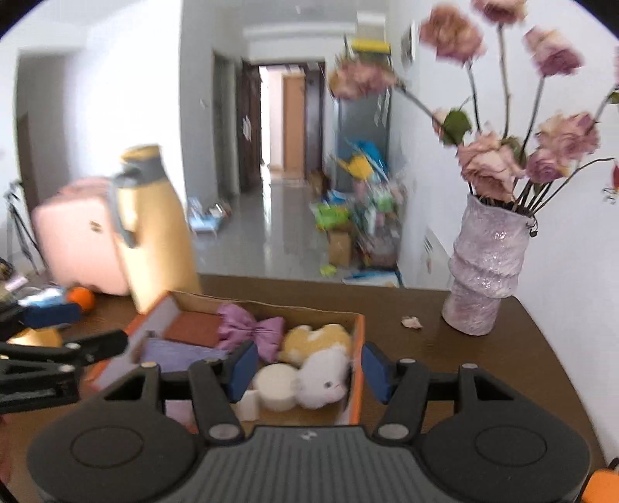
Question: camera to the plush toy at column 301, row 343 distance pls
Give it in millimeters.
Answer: 377 millimeters

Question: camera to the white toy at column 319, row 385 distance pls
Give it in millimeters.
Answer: 311 millimeters

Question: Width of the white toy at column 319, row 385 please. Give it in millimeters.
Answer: 69 millimeters

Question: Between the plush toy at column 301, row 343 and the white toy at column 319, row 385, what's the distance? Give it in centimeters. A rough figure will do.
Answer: 8 centimeters

